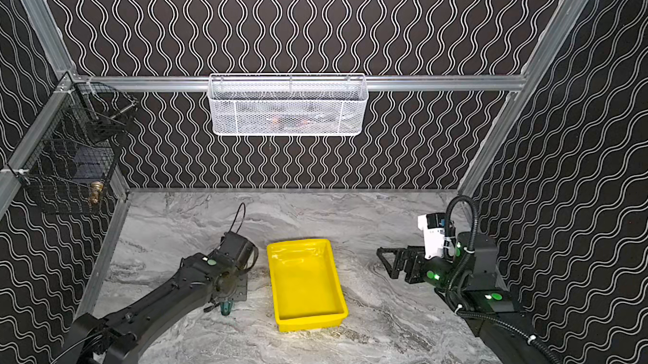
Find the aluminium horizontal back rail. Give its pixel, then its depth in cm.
(79, 83), 92.6 cm
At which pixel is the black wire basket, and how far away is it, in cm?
(74, 158), 93.0 cm
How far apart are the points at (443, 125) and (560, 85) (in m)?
0.28
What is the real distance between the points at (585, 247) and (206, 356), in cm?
87.8
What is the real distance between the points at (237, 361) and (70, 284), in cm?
50.6
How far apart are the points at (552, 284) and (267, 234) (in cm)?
74.8
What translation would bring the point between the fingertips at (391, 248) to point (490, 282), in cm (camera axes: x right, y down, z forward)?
10.7, 4.6, -19.6
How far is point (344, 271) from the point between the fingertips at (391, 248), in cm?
24.0
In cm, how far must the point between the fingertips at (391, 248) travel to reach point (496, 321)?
29.4
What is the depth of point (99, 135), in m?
0.94
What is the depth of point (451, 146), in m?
1.13
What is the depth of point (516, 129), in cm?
101.3
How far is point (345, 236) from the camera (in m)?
1.11
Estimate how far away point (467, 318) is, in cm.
58.7
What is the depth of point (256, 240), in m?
1.09
